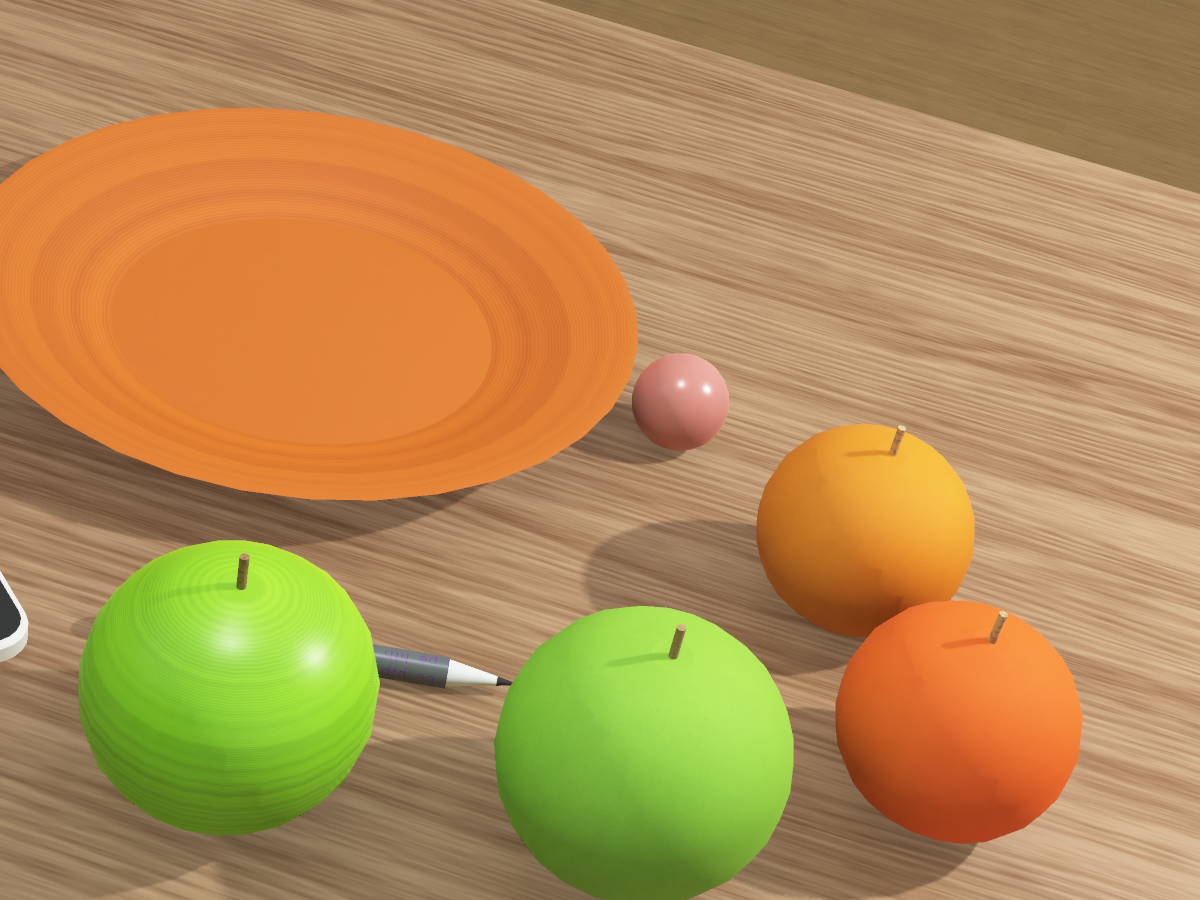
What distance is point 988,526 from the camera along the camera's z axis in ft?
2.293

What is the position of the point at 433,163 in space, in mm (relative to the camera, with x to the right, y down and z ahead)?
(-64, -111, 779)

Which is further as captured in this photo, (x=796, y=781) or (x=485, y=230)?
(x=485, y=230)

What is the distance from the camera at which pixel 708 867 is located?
0.507 meters

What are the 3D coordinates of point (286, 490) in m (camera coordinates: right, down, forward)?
(-0.095, 0.012, 0.608)

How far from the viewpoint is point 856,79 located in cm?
247.4

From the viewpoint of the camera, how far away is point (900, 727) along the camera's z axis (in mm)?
545

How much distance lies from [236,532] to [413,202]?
0.194 m

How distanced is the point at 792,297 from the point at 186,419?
0.256 m

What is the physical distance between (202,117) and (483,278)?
127 millimetres

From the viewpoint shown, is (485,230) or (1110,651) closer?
(1110,651)

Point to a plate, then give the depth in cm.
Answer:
(306, 304), 71.7 cm

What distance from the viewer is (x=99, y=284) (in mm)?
699

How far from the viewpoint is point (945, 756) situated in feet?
1.771

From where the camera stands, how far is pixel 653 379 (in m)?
0.681

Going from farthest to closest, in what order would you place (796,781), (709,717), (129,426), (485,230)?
1. (485,230)
2. (129,426)
3. (796,781)
4. (709,717)

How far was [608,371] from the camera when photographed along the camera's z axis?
0.692m

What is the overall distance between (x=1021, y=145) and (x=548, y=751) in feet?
1.706
